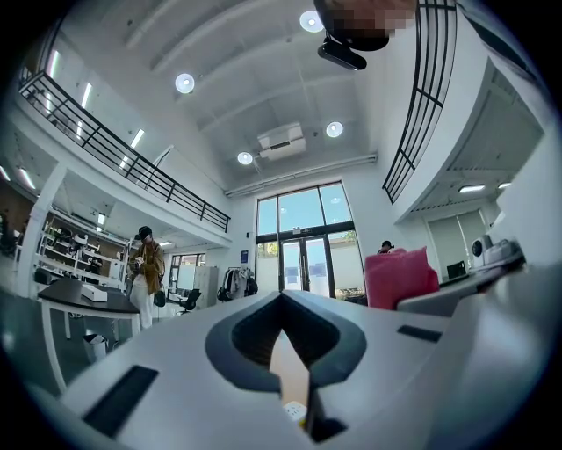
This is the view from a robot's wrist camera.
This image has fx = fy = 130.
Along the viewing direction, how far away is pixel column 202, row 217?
387.4cm
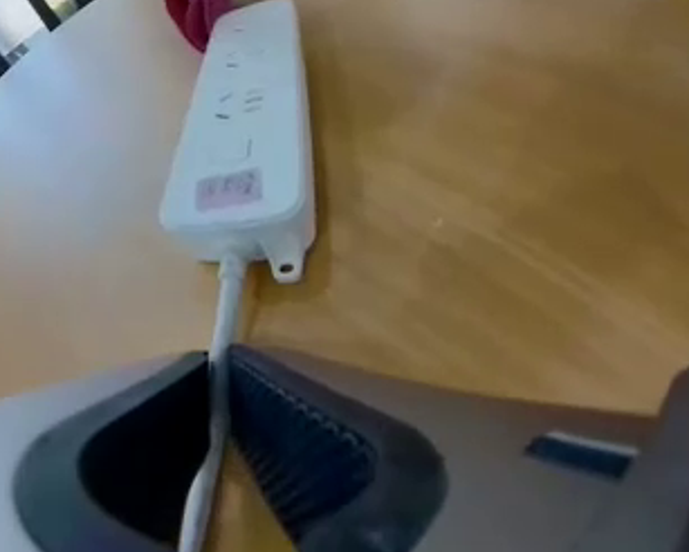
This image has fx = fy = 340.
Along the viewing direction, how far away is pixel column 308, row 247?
13.0cm
